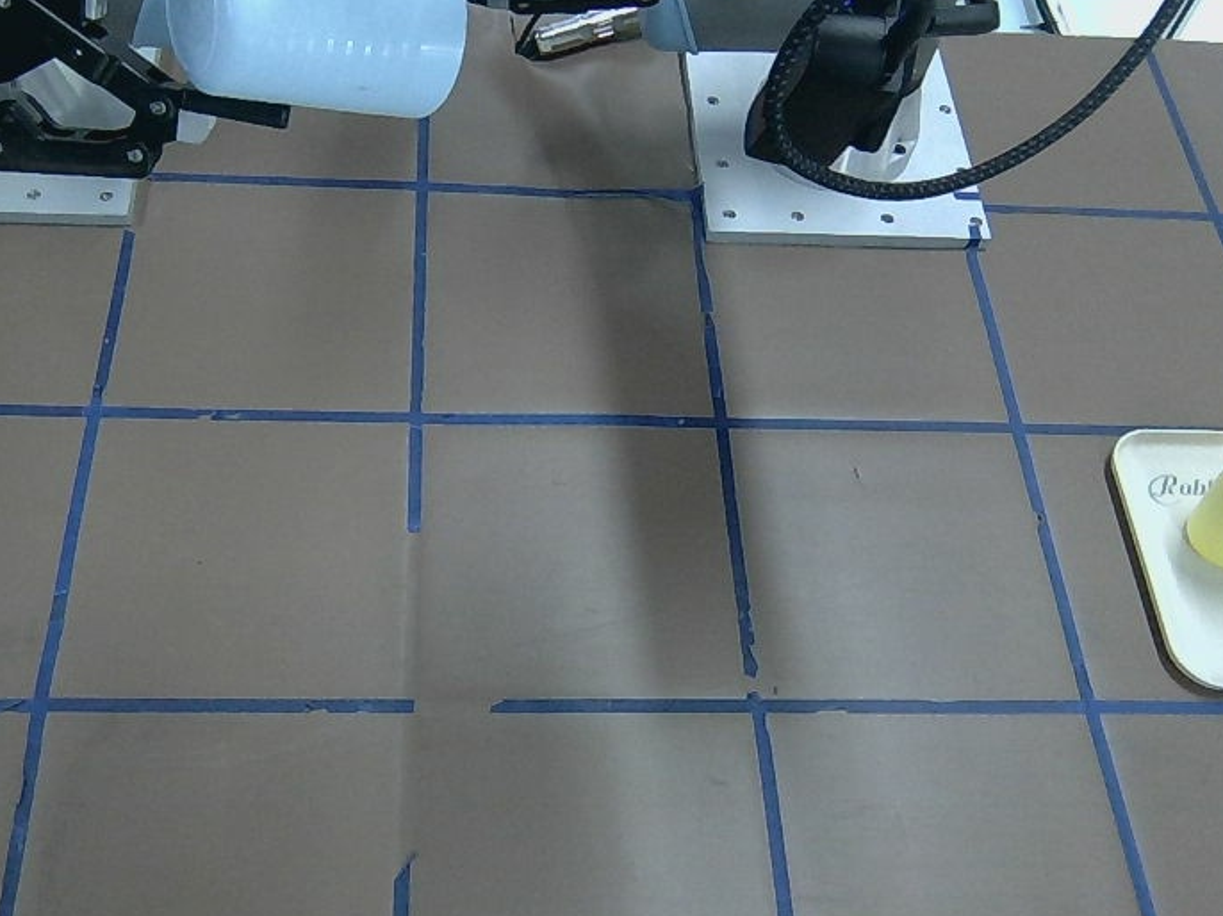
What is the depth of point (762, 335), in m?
1.029
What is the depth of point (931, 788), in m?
0.839
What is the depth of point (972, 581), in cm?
92.1
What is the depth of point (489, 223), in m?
1.077
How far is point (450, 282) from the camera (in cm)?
103.5
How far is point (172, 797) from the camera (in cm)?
81.3
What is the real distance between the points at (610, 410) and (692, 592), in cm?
16.8
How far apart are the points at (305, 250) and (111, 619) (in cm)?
36.0
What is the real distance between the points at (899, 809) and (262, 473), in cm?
51.4
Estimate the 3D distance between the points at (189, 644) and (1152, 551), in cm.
71.0
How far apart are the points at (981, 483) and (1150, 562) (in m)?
0.132
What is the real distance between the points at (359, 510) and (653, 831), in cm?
31.5
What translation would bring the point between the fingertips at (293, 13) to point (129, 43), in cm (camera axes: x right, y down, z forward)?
-5.7, 1.1, -0.1
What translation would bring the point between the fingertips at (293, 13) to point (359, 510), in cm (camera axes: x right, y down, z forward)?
-3.7, 17.1, 48.8
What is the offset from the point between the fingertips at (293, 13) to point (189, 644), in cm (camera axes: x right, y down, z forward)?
-14.7, 26.4, 42.9
